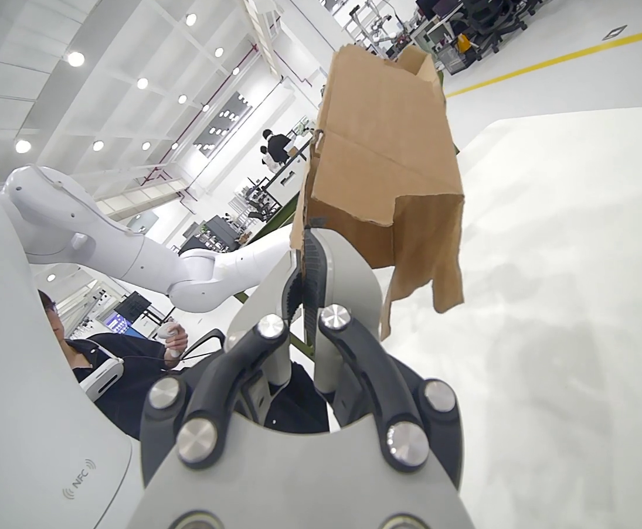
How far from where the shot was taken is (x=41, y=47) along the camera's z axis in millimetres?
2873

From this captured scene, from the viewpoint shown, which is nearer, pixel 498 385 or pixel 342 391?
pixel 342 391

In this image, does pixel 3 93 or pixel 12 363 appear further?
pixel 3 93

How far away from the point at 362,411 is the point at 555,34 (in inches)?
144.37

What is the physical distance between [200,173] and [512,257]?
6431mm

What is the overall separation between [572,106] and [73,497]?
2344 millimetres

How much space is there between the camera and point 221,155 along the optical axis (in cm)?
571.2

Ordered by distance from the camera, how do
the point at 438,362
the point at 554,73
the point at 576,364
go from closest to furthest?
1. the point at 576,364
2. the point at 438,362
3. the point at 554,73

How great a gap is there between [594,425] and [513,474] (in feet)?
0.233

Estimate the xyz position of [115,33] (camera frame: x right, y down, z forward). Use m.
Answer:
(-2.797, -3.132, 3.336)

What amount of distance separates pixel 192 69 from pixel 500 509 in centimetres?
701.4

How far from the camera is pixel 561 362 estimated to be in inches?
9.54

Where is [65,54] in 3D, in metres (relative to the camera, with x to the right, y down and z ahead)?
(-3.384, -2.771, 3.202)

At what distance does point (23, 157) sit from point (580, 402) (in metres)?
6.066

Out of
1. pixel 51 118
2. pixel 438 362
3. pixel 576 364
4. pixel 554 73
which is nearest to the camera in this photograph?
pixel 576 364

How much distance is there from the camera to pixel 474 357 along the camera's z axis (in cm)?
31.0

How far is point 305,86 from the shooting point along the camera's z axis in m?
5.823

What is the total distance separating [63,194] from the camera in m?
0.382

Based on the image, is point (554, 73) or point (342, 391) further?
point (554, 73)

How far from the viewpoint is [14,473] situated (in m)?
0.211

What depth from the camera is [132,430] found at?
835 millimetres

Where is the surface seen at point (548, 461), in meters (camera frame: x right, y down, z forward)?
(0.171, 0.149, 0.208)

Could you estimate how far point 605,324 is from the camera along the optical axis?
9.16 inches
